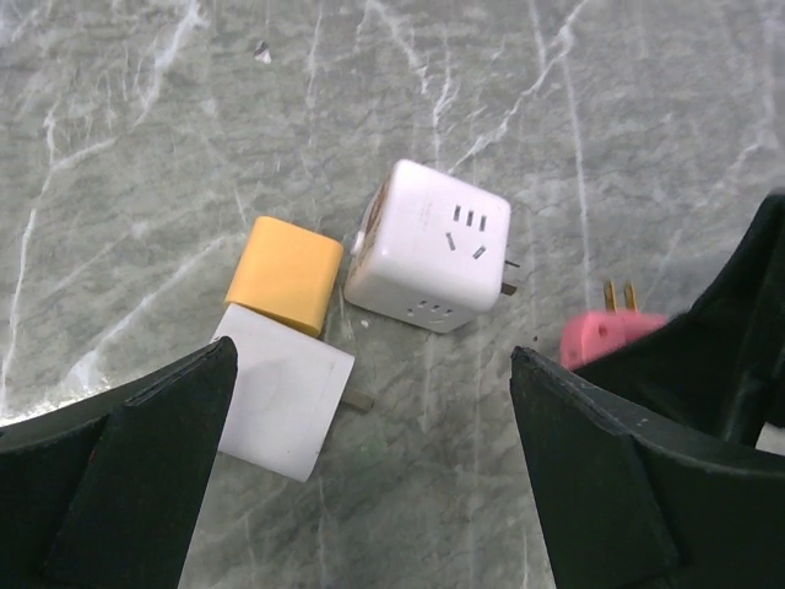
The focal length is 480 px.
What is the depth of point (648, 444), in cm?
7.3
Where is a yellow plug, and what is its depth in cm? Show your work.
Position in the image: (287, 269)
Edge pixels: (271, 318), (305, 229)
Size in pixels = sqrt((305 - 271)**2 + (318 - 229)**2) = 95 px
Real size ~ 4.2 cm
Depth = focal length * real size / size in pixels = 480 * 4.2 / 95 = 21.2 cm
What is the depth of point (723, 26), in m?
0.442
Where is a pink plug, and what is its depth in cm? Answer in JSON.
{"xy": [593, 334], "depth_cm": 22.4}
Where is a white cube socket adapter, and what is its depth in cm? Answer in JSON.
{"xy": [426, 269], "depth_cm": 19.5}
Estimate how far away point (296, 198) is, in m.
0.246
